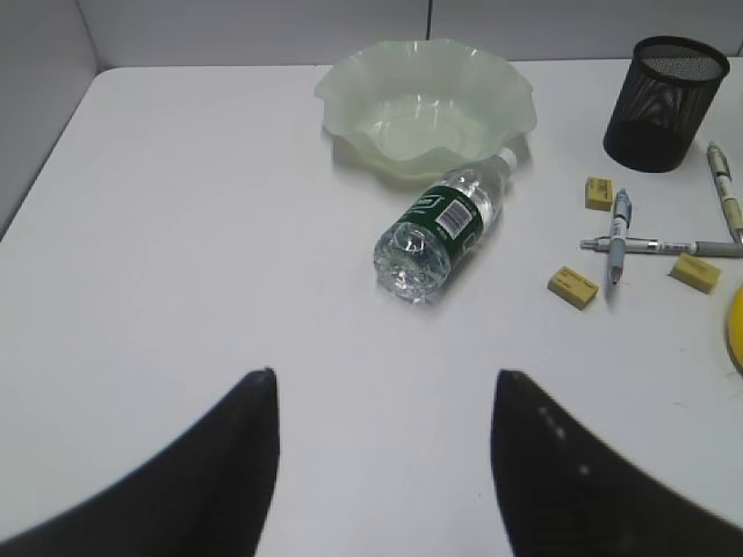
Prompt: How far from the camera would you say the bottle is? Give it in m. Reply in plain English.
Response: The bottle lies at roughly 0.419 m from the camera.

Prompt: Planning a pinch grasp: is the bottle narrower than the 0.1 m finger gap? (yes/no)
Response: Yes.

